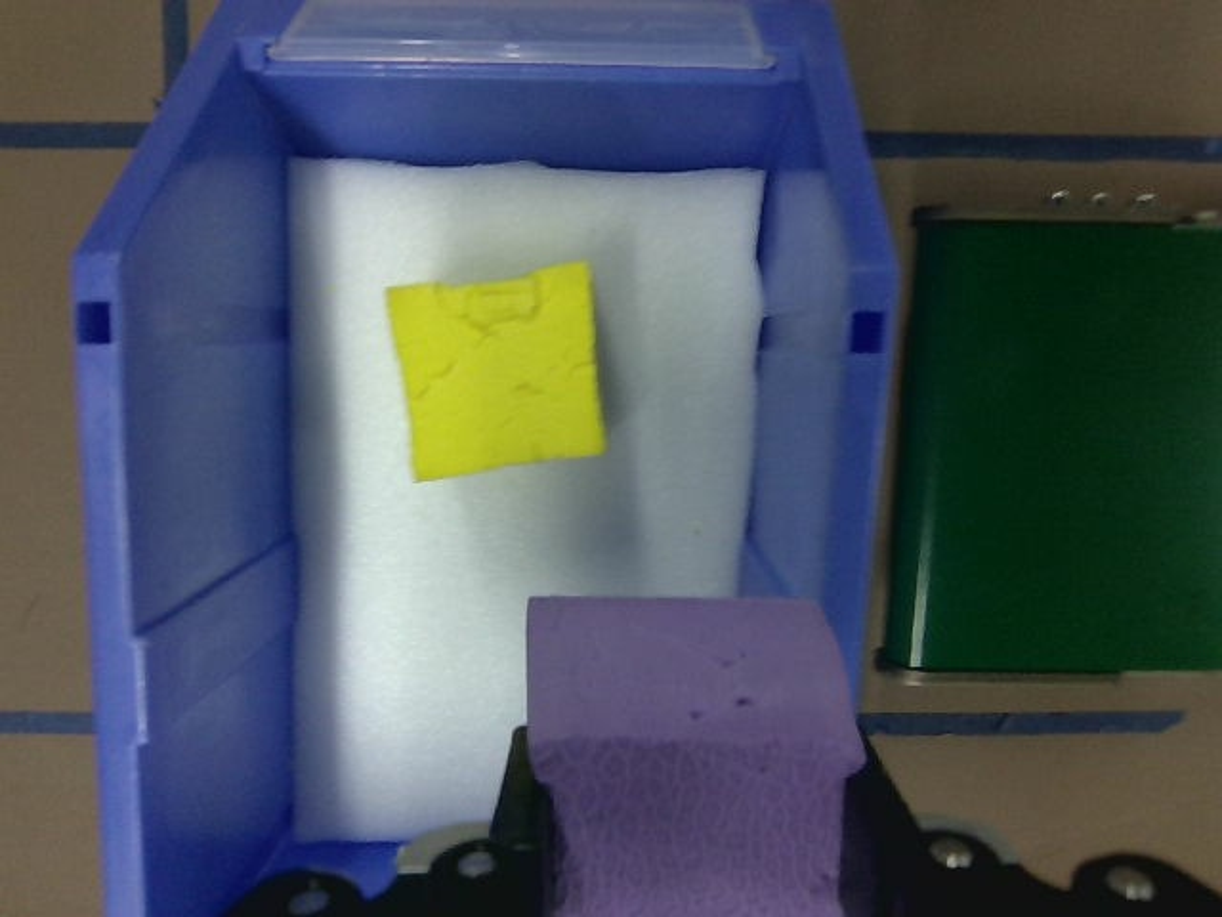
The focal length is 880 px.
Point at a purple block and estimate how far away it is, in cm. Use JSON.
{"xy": [697, 746], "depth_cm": 13.0}
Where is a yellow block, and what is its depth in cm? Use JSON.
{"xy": [499, 362], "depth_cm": 29.7}
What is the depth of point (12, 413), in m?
0.361
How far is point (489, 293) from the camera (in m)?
0.295
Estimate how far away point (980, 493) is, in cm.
31.2
